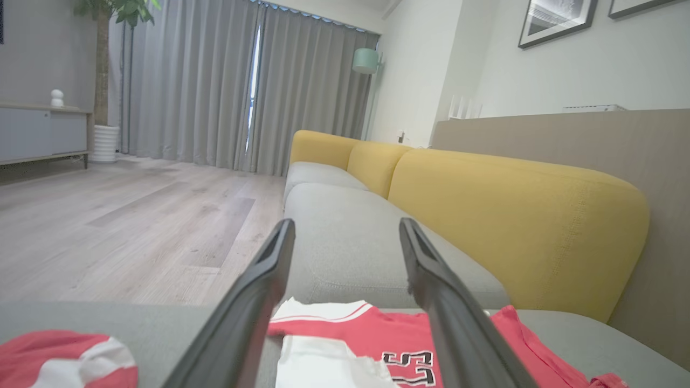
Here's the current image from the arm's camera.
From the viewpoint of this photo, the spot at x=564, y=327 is 0.48 m away.
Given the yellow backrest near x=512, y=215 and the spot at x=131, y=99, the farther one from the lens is the spot at x=131, y=99.
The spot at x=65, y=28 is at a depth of 2.07 m.
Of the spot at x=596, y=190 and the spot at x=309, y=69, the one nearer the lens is the spot at x=596, y=190.
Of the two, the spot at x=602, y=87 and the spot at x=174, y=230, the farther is the spot at x=174, y=230.
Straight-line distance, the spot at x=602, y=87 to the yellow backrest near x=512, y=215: 0.86 m.
